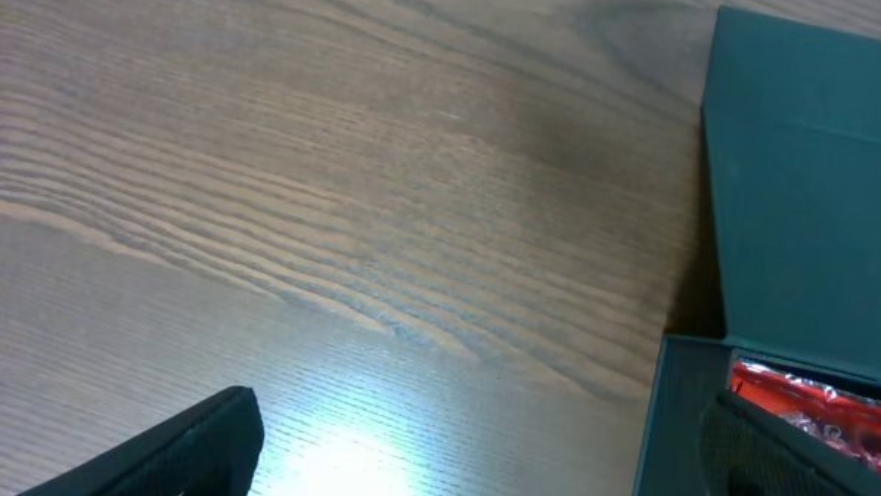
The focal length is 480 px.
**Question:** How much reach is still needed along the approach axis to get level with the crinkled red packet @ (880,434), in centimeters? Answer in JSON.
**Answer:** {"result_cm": 12.9}

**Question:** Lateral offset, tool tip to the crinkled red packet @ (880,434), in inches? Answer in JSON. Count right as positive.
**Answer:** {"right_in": 9.3}

